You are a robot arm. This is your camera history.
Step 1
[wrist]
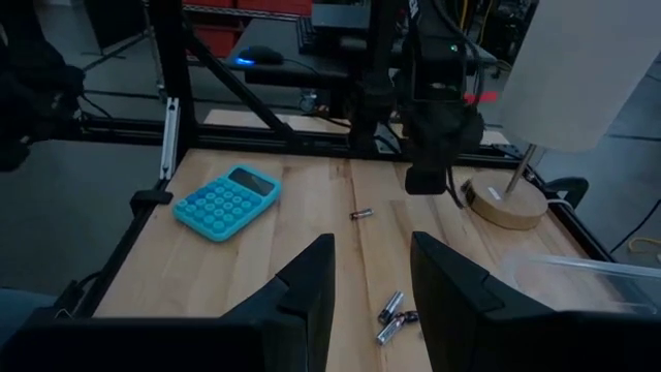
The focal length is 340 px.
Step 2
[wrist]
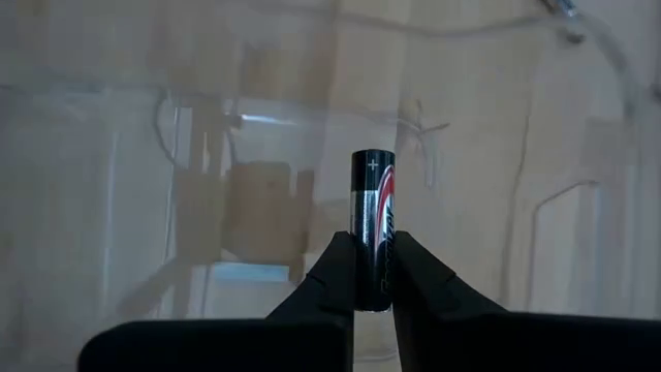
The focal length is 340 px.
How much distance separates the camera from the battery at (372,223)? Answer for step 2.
Looks like 9.3 cm.

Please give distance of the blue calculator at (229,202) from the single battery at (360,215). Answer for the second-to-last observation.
Somewhere around 21.7 cm.

